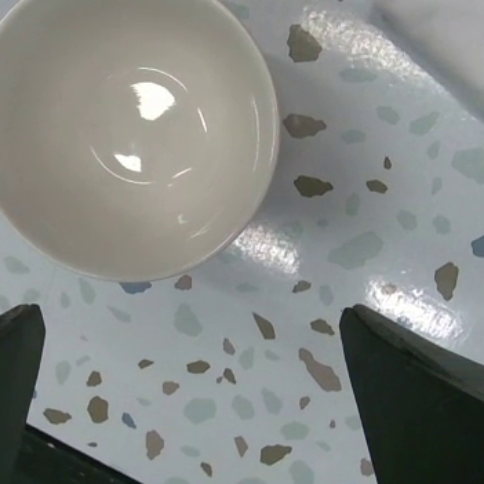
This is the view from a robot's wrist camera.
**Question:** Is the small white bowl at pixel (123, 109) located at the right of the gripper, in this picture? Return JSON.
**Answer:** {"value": false}

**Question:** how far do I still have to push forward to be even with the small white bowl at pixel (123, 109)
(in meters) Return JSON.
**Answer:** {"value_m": 0.131}

